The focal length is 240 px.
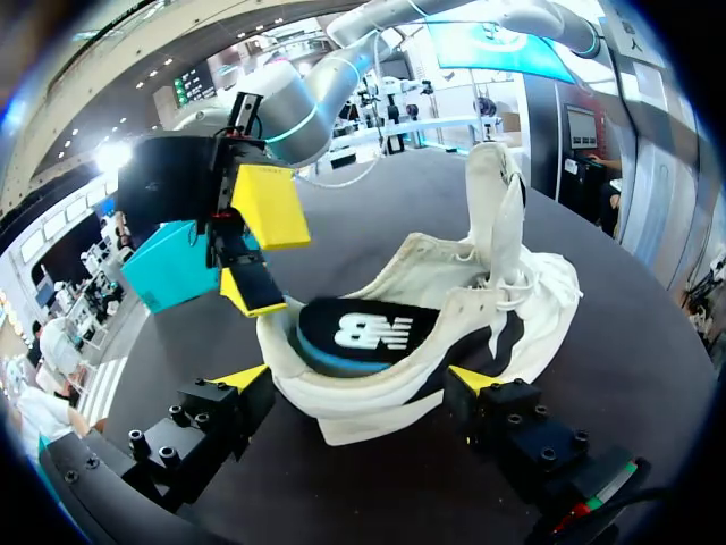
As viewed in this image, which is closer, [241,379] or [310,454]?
[241,379]

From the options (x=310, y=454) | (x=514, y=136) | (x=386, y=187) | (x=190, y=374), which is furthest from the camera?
(x=514, y=136)

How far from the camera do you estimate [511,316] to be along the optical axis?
0.438ft

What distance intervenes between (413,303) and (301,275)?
0.239 metres

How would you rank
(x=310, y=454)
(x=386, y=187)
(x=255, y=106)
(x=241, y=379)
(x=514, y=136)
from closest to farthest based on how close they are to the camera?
(x=241, y=379)
(x=255, y=106)
(x=310, y=454)
(x=386, y=187)
(x=514, y=136)

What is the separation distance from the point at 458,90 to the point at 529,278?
4.396m

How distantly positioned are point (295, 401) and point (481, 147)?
0.624 ft

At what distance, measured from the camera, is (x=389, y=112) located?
2.523 metres

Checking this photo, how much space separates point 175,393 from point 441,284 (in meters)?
0.354

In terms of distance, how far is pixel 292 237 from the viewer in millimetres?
92

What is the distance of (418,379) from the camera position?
0.121m

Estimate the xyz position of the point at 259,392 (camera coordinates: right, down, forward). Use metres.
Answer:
(-0.042, 0.047, 0.085)

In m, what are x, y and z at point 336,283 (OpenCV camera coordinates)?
(-0.033, 0.007, 0.332)

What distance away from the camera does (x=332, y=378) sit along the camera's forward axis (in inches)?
4.91

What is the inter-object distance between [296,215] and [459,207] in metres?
0.408

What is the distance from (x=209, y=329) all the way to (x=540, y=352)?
0.418 m

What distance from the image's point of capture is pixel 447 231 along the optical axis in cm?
36.8

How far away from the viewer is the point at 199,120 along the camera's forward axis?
0.506ft

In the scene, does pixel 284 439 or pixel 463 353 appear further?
pixel 284 439

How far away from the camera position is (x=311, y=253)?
41.4 cm

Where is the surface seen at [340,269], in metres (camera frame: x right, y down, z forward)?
(-0.029, -0.013, 0.354)

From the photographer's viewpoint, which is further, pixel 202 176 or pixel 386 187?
pixel 386 187

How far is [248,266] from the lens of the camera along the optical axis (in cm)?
12.2
